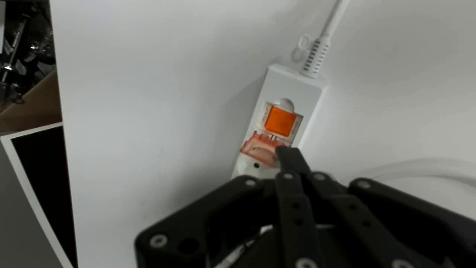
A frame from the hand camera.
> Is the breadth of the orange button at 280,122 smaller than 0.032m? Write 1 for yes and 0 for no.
1
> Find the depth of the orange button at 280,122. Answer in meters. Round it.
0.23
